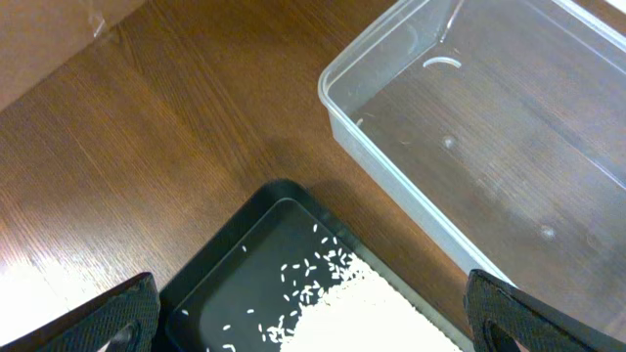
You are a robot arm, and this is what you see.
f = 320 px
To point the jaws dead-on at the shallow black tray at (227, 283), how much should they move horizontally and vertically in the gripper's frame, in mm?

left: 79 millimeters / down: 142 millimeters

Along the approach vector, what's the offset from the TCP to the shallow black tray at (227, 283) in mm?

145 millimeters

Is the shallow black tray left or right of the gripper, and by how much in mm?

left: 79 millimeters

